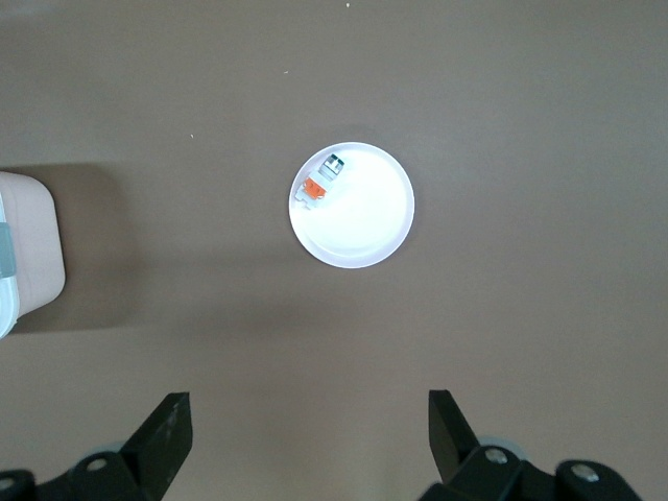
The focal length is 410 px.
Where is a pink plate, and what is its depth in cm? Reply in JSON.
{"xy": [365, 224], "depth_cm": 60.9}
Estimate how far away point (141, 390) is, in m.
0.65
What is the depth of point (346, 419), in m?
0.66
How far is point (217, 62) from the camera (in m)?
0.58
